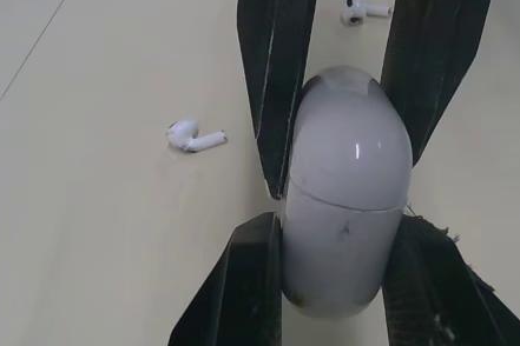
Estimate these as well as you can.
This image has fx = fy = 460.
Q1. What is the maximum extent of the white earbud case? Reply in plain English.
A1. My estimate is 4.9 centimetres.

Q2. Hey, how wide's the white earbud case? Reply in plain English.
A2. 2.0 centimetres

